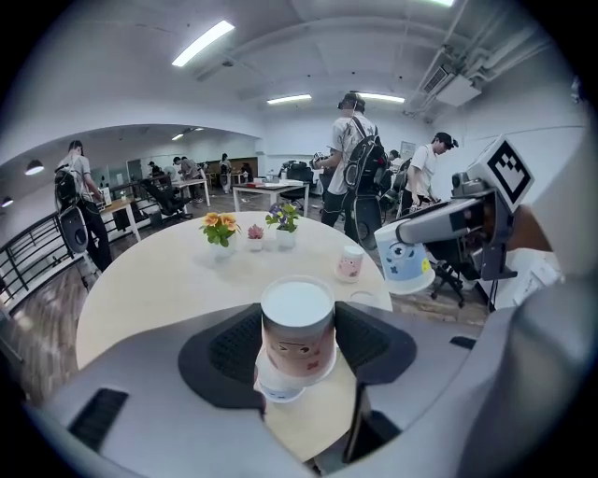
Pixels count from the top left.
Quick sanity check: the point at (302, 120) more than 710 centimeters out from the camera?
A: No B: Yes
A

What's the spatial distance between the point at (300, 178) and the pink cup at (297, 331)?
A: 281 centimeters B: 199 centimeters C: 398 centimeters
C

between the point at (188, 295) and the pink cup at (297, 331) which is further from camera
A: the pink cup at (297, 331) B: the point at (188, 295)
B

